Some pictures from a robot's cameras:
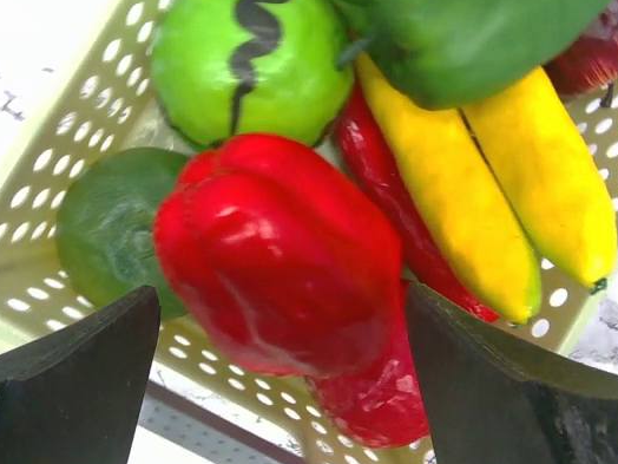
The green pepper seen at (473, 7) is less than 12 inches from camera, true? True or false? true
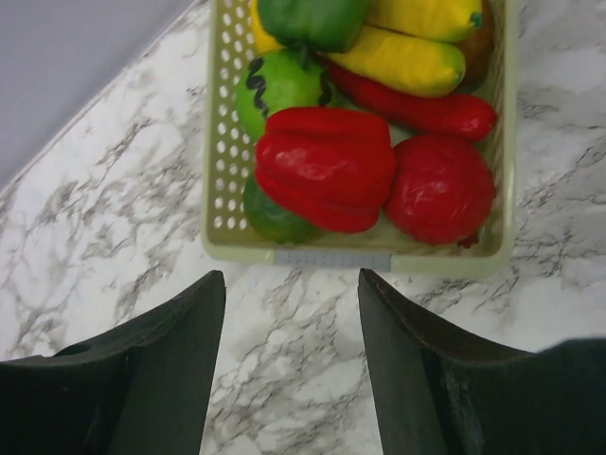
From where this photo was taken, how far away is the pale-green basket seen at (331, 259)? 9.3 inches
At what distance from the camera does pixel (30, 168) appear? 20.7 inches
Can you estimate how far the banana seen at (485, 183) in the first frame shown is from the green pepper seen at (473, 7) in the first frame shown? 2.7 inches
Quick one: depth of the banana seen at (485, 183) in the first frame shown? 7.1 inches
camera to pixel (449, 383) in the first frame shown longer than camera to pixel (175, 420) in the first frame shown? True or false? false
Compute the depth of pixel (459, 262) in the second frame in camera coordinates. 8.0 inches
